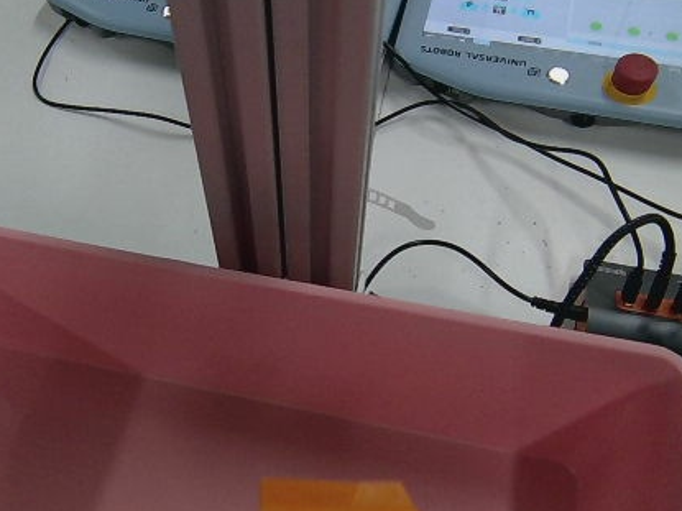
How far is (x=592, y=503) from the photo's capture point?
0.321 meters

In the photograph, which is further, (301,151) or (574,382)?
(574,382)

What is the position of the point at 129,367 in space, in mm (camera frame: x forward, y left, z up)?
(359, 103, -54)

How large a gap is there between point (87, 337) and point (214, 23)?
17.8 centimetres

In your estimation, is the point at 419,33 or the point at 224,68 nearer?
the point at 224,68

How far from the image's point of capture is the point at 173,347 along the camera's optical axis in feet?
1.096

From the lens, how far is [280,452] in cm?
34.4

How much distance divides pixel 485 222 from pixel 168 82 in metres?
0.283

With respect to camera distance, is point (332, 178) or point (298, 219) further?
point (298, 219)

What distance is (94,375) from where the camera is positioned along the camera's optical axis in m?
0.362

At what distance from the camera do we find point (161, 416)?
0.352 metres

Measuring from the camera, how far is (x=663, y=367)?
268 mm

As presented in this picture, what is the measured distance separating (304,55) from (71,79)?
46.4cm

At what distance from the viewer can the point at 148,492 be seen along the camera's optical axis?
33.2 centimetres

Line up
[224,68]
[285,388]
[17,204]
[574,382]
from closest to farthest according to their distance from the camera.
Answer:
[224,68]
[574,382]
[285,388]
[17,204]

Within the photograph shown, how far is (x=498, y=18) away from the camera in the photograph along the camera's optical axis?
24.74 inches

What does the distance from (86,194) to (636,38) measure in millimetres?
439

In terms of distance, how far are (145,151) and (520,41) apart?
0.997ft

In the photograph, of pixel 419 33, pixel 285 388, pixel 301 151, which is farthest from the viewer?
pixel 419 33

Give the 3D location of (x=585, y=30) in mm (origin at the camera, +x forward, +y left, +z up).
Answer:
(621, -190, 175)

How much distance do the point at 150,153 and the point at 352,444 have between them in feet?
1.078

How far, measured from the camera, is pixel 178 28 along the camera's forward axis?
0.228 meters

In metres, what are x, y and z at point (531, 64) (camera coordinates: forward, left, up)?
(0.597, -0.143, 0.144)
